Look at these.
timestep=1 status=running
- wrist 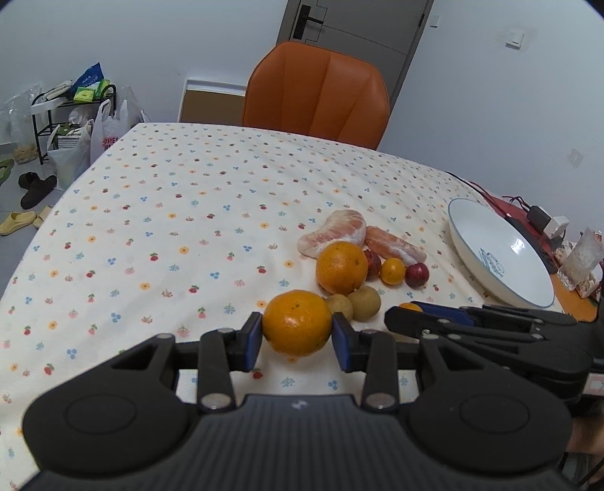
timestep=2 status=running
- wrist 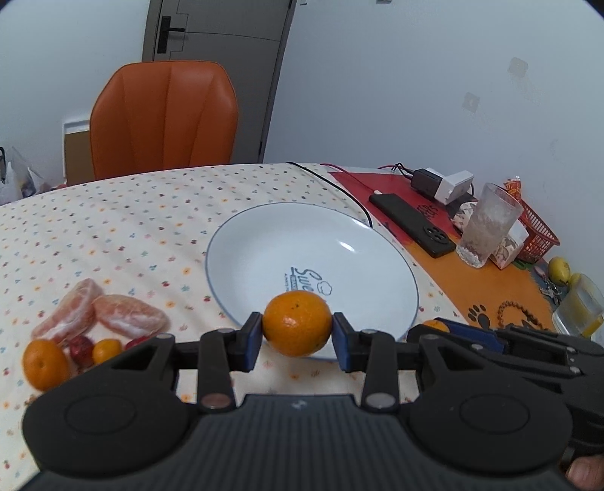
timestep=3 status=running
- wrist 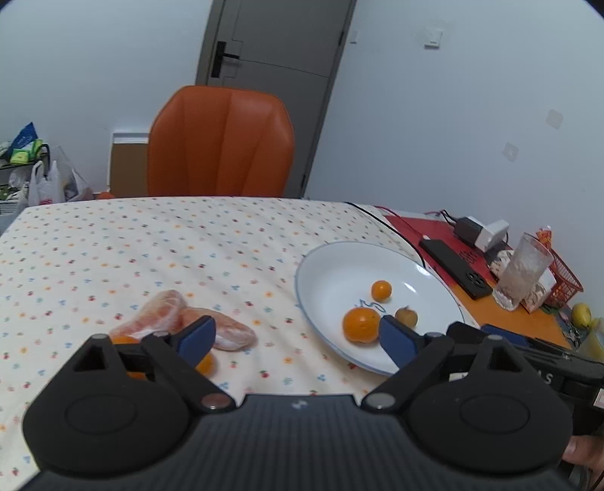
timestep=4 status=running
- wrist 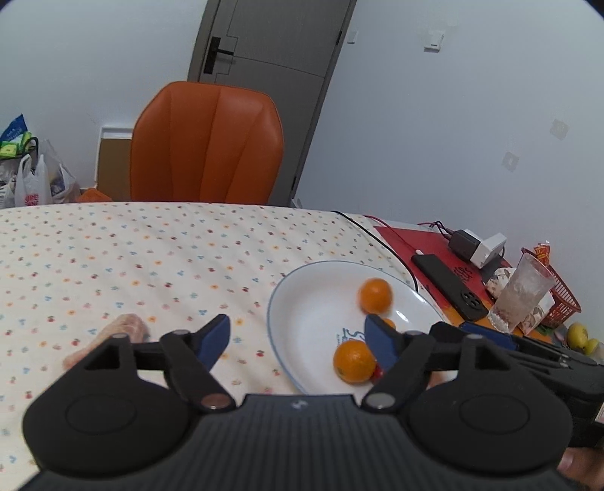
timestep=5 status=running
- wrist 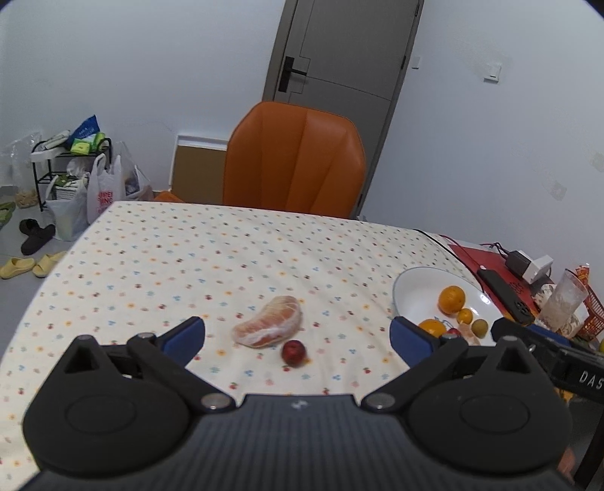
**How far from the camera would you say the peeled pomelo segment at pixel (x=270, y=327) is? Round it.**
approx. 28 centimetres

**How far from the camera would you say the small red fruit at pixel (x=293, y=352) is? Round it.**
approx. 26 centimetres

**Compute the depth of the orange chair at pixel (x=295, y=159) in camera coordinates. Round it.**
approx. 98 centimetres

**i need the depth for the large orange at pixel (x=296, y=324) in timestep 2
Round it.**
approx. 13 centimetres

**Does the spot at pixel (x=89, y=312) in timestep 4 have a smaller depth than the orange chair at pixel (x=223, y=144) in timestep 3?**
yes

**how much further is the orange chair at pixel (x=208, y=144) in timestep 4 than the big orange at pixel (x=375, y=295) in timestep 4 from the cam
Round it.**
approx. 54 centimetres

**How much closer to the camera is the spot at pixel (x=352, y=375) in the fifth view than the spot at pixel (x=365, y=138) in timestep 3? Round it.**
113 centimetres

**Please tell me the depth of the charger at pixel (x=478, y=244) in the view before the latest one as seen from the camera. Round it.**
approx. 50 centimetres

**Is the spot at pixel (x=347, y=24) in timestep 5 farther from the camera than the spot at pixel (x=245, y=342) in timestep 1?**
yes

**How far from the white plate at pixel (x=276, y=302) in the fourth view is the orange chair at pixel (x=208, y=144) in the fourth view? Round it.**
approx. 75 centimetres

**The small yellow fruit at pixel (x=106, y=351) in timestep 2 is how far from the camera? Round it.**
approx. 17 centimetres

